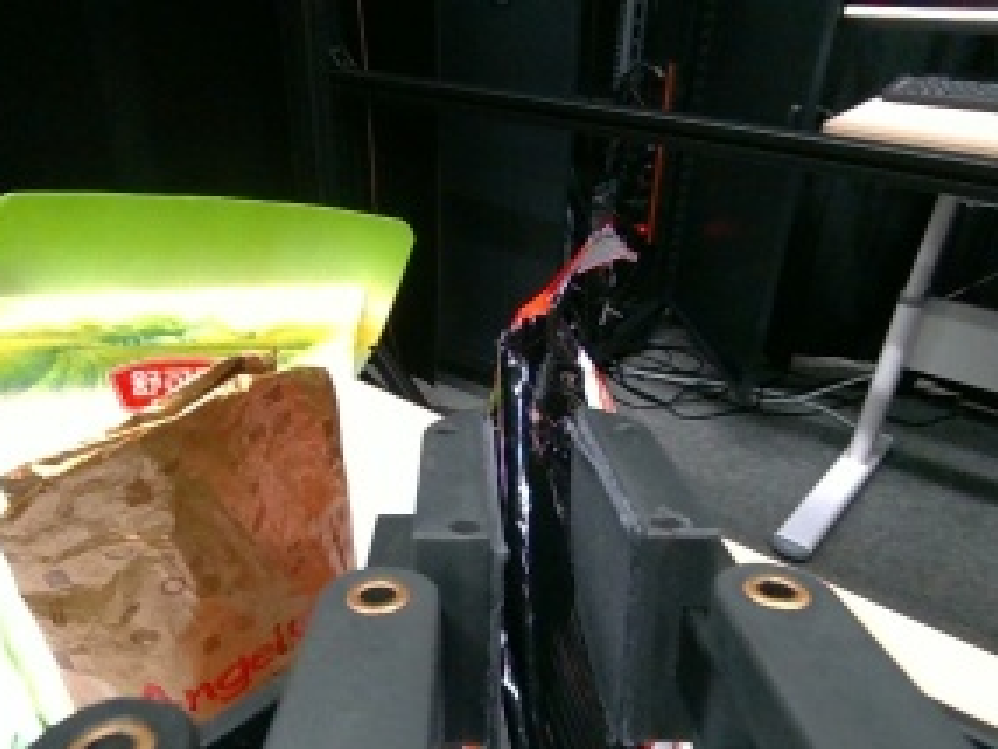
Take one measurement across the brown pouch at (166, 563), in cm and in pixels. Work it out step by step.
True size: about 8.2 cm
Opposite edges: (44, 627), (343, 472)
Size in the image = sqrt((343 - 44)^2 + (627 - 472)^2) = 337 px
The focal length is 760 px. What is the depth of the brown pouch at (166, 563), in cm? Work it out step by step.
Distance = focal length * true size / size in the image = 760 * 8.2 / 337 = 18.5 cm
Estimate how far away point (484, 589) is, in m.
0.078
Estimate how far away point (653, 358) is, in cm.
201.8
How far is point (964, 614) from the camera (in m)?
1.274
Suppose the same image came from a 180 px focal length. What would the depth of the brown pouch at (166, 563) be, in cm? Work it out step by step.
Distance = focal length * true size / size in the image = 180 * 8.2 / 337 = 4.4 cm
